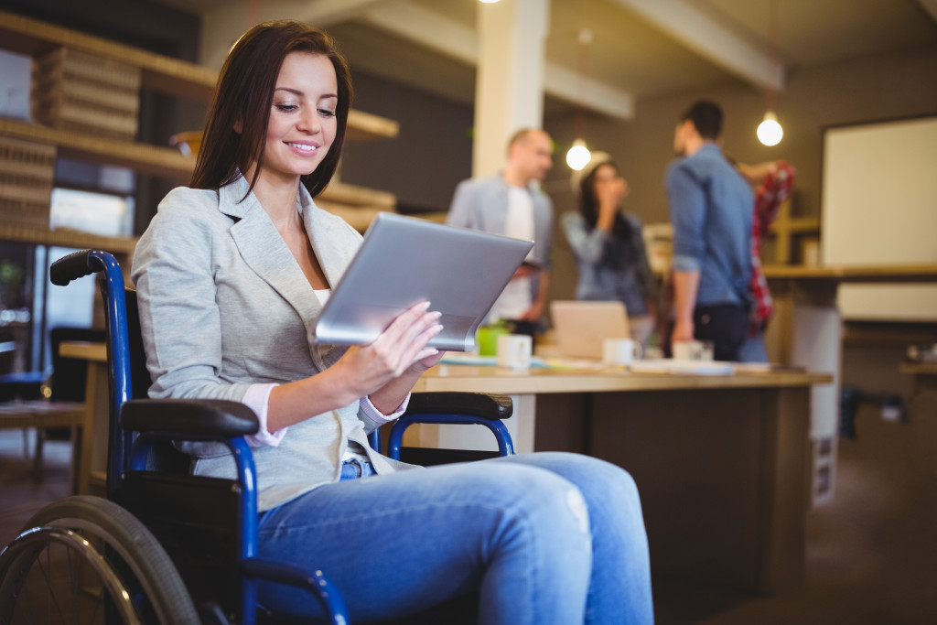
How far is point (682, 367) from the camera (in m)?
2.090
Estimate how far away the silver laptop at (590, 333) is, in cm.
254.9
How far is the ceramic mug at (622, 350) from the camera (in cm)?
209.6
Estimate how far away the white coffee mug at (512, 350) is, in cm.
172.0
